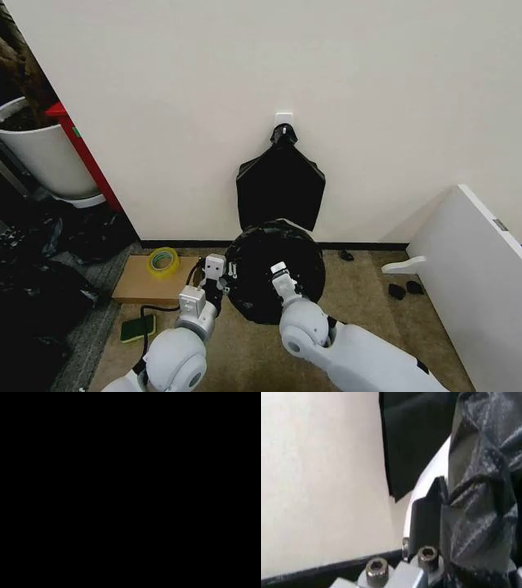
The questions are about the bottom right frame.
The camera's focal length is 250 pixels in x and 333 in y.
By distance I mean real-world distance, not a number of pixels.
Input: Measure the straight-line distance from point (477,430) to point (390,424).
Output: about 25.4 centimeters
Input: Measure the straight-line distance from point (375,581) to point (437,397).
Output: about 28.3 centimeters
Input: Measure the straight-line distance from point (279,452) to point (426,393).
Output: about 22.6 centimeters
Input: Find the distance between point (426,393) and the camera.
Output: about 33.3 centimeters
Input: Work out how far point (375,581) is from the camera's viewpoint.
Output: about 9.4 centimeters
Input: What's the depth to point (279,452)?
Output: about 39.4 centimeters
